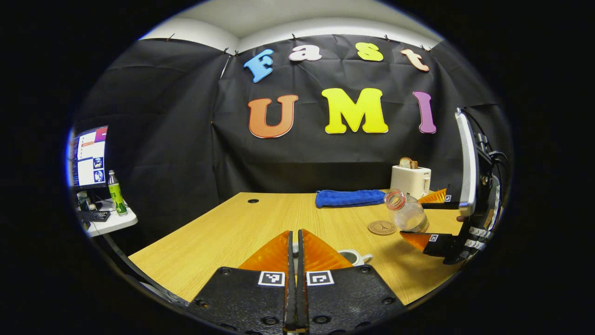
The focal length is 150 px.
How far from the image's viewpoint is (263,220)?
0.461 m

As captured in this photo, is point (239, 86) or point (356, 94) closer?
point (356, 94)

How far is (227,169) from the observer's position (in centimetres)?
87.4

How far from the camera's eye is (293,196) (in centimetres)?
73.6

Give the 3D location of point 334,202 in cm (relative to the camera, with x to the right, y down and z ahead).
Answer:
(15.6, 14.8, 57.0)

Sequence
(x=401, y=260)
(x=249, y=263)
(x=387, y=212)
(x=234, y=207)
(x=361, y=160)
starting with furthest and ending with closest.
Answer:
(x=361, y=160) → (x=234, y=207) → (x=387, y=212) → (x=401, y=260) → (x=249, y=263)

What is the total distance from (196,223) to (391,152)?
0.927 m

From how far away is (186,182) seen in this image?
69.7 centimetres

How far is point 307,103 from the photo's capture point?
0.743 metres

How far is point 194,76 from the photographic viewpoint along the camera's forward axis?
24.77 inches

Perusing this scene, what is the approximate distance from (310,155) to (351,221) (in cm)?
43.7

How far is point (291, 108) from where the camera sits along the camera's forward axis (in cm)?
76.7

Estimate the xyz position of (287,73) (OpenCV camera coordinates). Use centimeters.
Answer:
(-5.3, -69.9, 76.1)

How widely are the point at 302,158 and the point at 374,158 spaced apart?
1.241ft

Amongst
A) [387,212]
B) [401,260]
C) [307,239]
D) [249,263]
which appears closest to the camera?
[249,263]

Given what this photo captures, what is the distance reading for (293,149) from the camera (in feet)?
2.543

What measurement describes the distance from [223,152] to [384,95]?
3.444 ft

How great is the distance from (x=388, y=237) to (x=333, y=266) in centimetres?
33.8

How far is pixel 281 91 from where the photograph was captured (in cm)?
77.9

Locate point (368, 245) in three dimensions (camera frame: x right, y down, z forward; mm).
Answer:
(174, 206, 285)

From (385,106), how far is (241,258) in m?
0.938

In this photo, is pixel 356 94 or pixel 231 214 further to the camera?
pixel 356 94

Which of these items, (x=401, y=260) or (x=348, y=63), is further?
(x=348, y=63)
